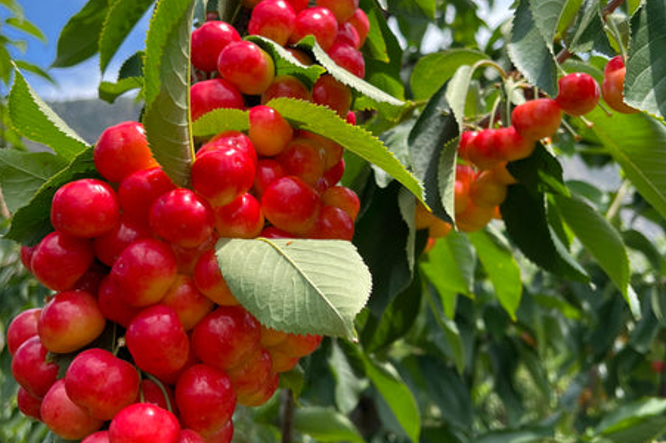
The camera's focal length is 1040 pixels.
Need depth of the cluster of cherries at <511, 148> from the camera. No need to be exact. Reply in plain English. 0.46 meters or so.
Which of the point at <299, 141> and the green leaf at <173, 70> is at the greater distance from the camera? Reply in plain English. The point at <299, 141> is further.
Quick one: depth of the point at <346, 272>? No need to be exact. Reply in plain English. It's about 0.33 meters away.
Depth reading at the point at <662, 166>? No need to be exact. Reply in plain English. It's 0.44 meters away.
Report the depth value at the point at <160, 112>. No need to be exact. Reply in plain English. The depth is 0.33 meters.
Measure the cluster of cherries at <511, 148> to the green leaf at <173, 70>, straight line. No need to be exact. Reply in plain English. ~0.18 meters
